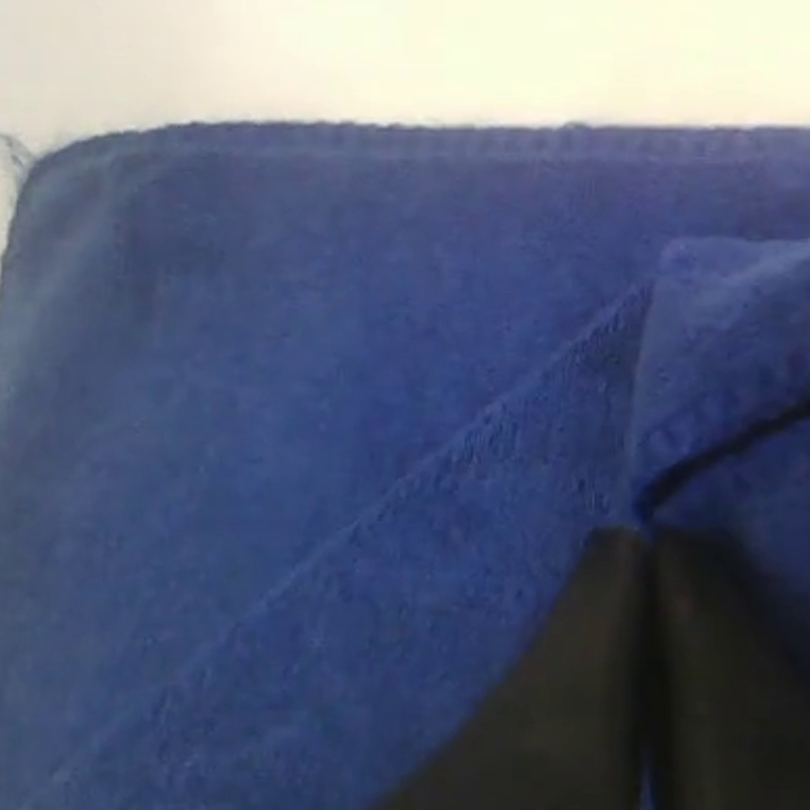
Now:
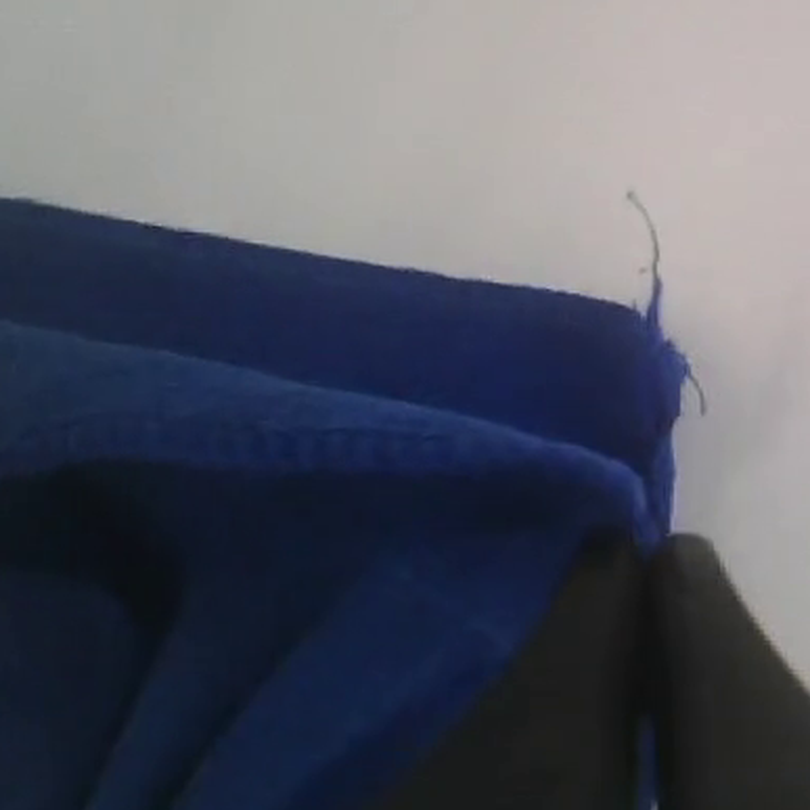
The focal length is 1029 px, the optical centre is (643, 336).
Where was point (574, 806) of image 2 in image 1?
on the gripper
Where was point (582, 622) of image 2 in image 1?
on the gripper
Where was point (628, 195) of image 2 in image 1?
out of view
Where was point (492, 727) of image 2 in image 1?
on the gripper
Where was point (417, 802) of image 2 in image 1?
on the gripper
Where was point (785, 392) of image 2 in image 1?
out of view
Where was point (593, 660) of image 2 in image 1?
on the gripper
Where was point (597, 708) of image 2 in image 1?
on the gripper
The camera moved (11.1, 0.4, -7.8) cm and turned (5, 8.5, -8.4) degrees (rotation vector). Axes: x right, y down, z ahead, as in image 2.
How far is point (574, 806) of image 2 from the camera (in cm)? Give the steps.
Match in image 1: it moves with the camera, so can't triangulate
Depth by eye ≈ 6.6 cm
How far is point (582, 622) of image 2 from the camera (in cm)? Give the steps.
Match in image 1: it moves with the camera, so can't triangulate
Depth by eye ≈ 9.3 cm
